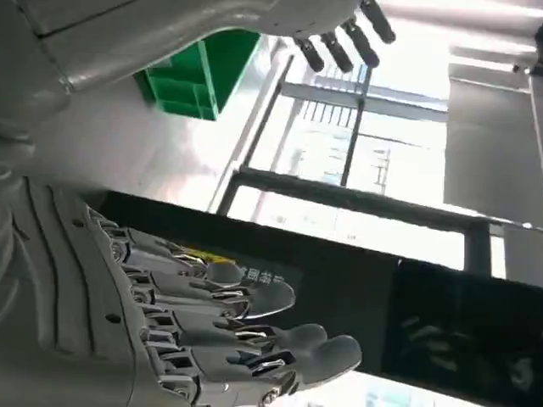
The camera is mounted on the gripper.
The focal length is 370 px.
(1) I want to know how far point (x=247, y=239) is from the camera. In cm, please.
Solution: 46.7
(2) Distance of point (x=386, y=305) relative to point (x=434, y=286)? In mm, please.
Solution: 64
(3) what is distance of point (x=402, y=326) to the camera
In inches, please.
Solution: 15.8
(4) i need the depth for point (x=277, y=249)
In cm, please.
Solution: 45.8
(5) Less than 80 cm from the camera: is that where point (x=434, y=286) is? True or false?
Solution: True
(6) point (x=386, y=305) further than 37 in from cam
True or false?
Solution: False
